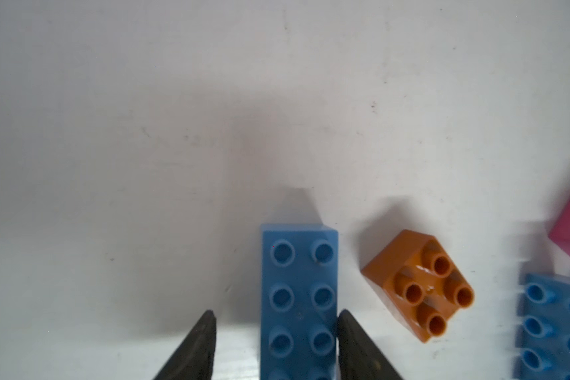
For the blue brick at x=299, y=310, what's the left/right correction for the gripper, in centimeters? 1.0 to the right
